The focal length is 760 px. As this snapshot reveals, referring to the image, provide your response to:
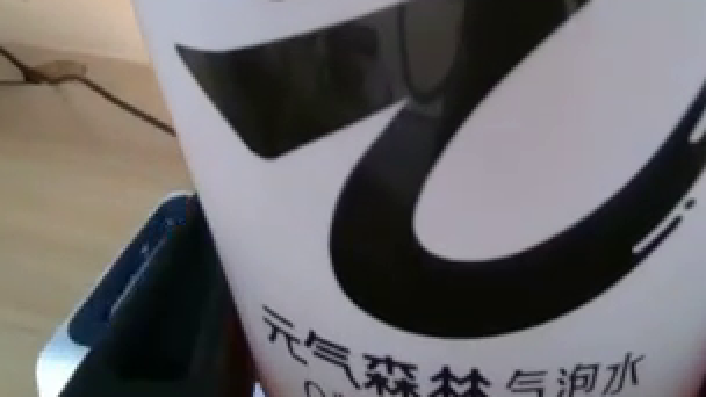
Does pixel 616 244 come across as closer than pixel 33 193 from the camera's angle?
Yes

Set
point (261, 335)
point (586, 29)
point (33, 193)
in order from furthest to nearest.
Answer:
point (33, 193)
point (261, 335)
point (586, 29)

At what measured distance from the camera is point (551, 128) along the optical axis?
2.30 inches

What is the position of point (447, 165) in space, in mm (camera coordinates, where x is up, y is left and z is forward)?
(3, -8, 61)

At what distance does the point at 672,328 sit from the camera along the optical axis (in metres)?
0.075

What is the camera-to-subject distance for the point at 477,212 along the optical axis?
63 mm

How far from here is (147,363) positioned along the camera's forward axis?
8.4 centimetres

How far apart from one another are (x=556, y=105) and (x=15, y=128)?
0.546m

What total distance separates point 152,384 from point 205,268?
18mm

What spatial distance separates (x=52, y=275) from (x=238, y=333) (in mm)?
348

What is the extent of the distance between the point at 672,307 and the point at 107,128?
0.511 meters

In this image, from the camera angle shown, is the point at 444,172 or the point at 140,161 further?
the point at 140,161

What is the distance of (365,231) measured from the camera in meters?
0.067

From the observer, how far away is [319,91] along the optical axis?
0.060 meters

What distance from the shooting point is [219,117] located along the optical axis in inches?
2.65

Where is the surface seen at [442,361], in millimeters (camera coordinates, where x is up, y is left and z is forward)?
(-16, -9, 74)

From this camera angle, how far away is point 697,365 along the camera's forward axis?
0.271 feet

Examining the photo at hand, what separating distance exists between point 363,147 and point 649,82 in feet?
0.075

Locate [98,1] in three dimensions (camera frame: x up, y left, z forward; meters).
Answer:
(0.154, 0.197, 0.603)

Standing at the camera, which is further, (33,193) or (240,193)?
(33,193)

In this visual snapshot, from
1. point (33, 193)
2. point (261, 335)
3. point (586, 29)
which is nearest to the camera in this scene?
point (586, 29)

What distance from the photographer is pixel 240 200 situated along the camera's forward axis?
73 millimetres
